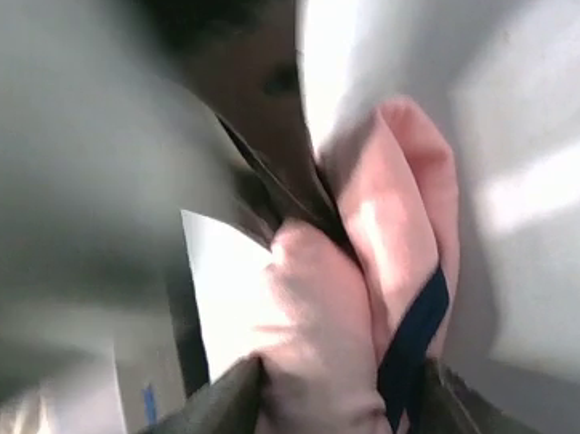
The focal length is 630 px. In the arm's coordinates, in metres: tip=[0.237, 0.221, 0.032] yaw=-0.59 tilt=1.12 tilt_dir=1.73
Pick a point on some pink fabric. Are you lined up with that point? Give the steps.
Pink fabric: pixel (327, 311)
Going straight down, the gripper lands at: (338, 361)
Offset right in the image ~ 0.003 m
Offset up in the image ~ 0.013 m
Image right, in the arm's axes = (cos(yaw), sin(yaw)) = (cos(-0.59), sin(-0.59)) = (0.831, -0.556)
Image up, in the arm's axes = (-sin(yaw), cos(yaw)) = (0.556, 0.831)
Move = offset right * image right + offset up * image up = 0.003 * (0.831, -0.556) + 0.013 * (0.556, 0.831) = (0.010, 0.009) m
Target = tip + move = (0.237, 0.221) + (0.010, 0.009) = (0.247, 0.230) m
Distance to move = sqrt(0.010**2 + 0.009**2) = 0.013 m
Lined up (within 0.02 m)? 0.013 < 0.02, so yes
